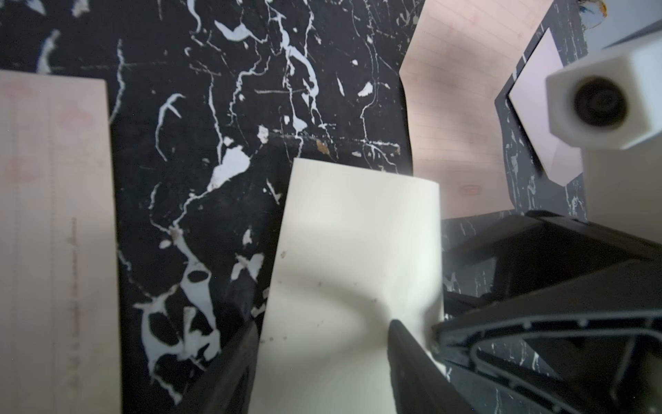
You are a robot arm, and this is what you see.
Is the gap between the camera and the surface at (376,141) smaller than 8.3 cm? no
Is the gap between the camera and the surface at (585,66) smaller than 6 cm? no
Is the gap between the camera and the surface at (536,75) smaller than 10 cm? no
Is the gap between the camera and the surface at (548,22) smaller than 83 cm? yes
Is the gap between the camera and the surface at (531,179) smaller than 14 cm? no
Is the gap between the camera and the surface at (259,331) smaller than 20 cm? yes
